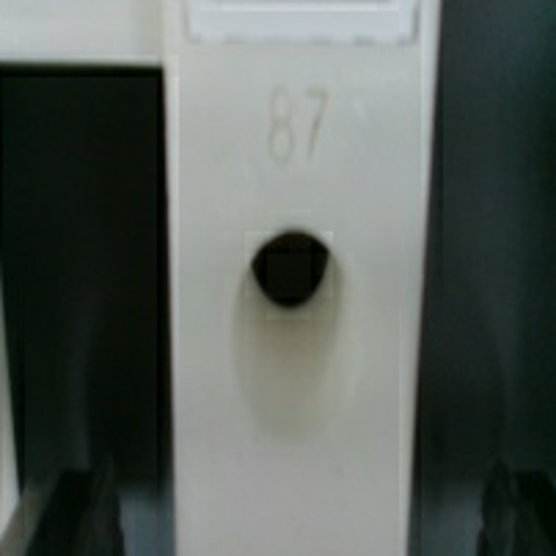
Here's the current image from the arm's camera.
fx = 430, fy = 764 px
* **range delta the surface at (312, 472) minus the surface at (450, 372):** -2.9 centimetres
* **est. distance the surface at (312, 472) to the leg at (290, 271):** 2.8 centimetres
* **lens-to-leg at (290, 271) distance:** 8.1 centimetres
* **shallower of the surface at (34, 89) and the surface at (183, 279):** The surface at (183, 279)
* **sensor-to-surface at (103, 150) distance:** 8.0 centimetres
